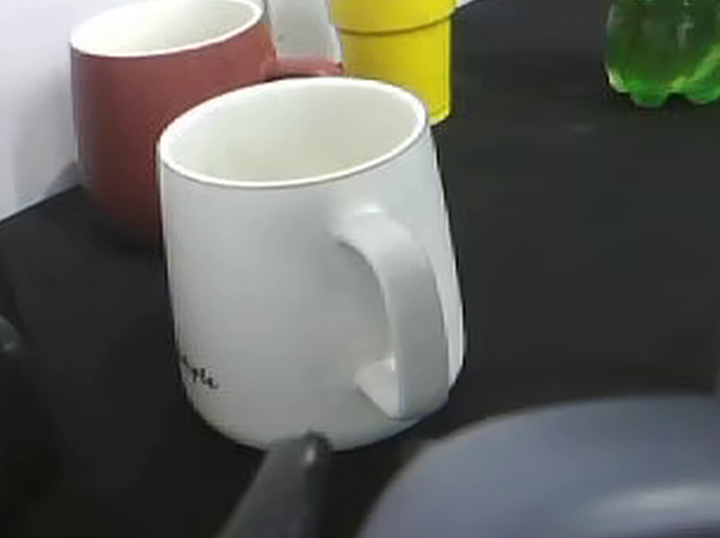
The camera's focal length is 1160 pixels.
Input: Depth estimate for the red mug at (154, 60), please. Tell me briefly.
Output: Approximately 443 mm.
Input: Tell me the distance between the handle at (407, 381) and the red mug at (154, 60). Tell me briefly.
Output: Around 198 mm.
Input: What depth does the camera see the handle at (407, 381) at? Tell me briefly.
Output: I'd estimate 296 mm.
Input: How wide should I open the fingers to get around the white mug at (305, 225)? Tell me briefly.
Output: Looks like 83 mm.
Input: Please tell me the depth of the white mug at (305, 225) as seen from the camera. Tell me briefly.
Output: 309 mm or so.
